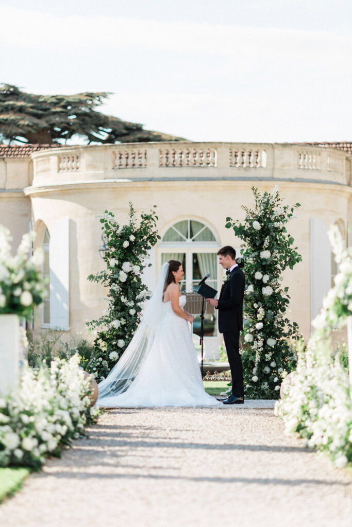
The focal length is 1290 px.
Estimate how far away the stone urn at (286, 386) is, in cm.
1414.3
